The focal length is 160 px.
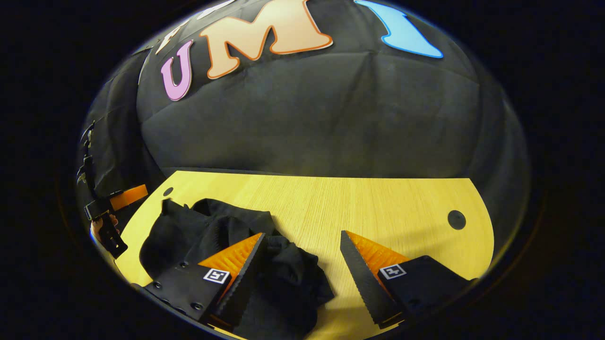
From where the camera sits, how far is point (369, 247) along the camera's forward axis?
4.08 inches

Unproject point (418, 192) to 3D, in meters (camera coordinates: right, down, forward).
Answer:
(0.227, 0.016, 0.235)

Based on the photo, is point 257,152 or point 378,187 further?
point 257,152

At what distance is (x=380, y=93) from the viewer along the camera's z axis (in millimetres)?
231

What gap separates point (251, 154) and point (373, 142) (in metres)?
0.324

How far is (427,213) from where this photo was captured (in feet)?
0.634

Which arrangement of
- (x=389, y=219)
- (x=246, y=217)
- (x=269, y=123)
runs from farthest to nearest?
1. (x=269, y=123)
2. (x=246, y=217)
3. (x=389, y=219)

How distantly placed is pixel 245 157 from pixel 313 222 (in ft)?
1.036

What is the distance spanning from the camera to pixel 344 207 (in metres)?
0.251

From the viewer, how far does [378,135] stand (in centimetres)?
28.9

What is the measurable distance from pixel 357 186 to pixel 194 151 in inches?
22.80

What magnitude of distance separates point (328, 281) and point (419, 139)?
0.351m

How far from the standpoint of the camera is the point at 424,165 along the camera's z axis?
0.279m

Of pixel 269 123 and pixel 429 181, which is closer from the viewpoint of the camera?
pixel 429 181

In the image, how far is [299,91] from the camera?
0.281 meters

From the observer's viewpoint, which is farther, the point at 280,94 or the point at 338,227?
the point at 280,94

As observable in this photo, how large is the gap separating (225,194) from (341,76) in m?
0.395

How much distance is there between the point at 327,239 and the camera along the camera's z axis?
8.19 inches

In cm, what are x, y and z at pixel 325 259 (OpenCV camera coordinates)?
(3.5, 11.1, 18.3)

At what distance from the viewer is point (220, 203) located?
0.298 m

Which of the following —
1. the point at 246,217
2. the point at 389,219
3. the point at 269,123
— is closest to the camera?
the point at 389,219

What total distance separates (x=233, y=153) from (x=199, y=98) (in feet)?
0.810

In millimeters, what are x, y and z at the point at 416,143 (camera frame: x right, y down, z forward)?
(259, -103, 263)
